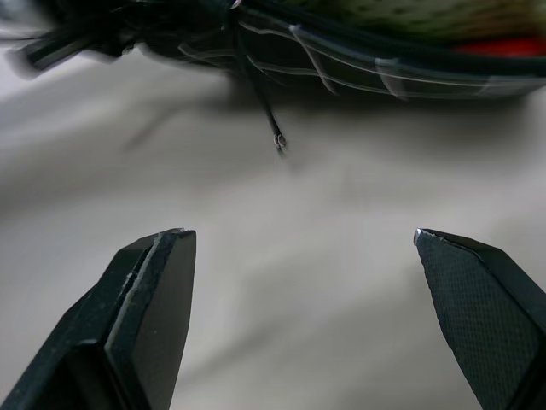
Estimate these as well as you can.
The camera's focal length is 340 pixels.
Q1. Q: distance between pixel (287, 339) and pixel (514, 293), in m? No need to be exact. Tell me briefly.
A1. The direct distance between pixel (287, 339) and pixel (514, 293) works out to 0.09 m.

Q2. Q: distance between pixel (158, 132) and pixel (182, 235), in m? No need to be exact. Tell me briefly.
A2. The direct distance between pixel (158, 132) and pixel (182, 235) works out to 0.18 m.

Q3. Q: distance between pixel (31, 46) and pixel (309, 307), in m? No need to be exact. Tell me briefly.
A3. The direct distance between pixel (31, 46) and pixel (309, 307) works out to 0.19 m.

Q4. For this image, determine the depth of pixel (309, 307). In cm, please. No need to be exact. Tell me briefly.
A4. The distance between the lens and pixel (309, 307) is 14 cm.

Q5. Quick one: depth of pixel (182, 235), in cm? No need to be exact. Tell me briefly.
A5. Pixel (182, 235) appears at a camera distance of 9 cm.

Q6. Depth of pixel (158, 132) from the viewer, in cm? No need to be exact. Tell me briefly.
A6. The camera is separated from pixel (158, 132) by 24 cm.

